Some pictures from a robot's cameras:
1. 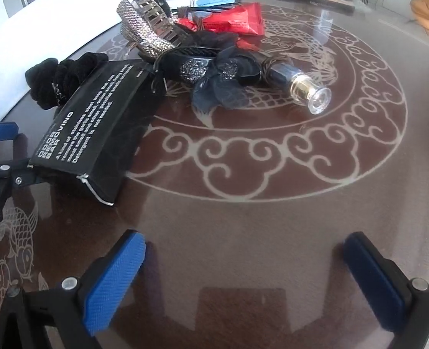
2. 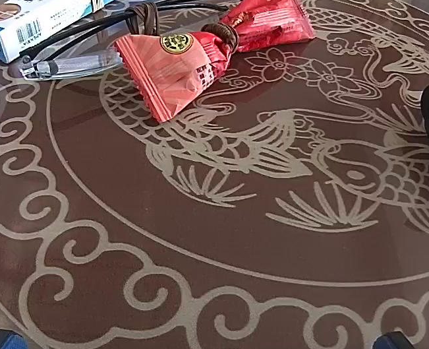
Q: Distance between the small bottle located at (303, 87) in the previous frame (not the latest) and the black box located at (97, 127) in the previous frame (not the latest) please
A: About 13.2 cm
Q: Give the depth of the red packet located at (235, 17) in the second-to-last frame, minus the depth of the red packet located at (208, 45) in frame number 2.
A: 3.8 cm
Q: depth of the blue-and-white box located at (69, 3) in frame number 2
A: About 23.3 cm
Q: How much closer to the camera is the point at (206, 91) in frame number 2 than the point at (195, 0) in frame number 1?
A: 9.1 cm
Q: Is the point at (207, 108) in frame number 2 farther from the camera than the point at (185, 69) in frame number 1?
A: Yes
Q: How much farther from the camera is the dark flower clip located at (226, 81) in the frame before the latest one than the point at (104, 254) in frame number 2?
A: 2.1 cm
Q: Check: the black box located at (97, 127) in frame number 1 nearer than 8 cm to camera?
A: No
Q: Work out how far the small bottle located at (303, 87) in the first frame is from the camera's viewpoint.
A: About 14.3 cm
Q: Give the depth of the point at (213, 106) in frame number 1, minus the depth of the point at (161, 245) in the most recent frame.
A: 2.9 cm
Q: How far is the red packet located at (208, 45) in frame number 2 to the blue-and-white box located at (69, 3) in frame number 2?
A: About 11.7 cm
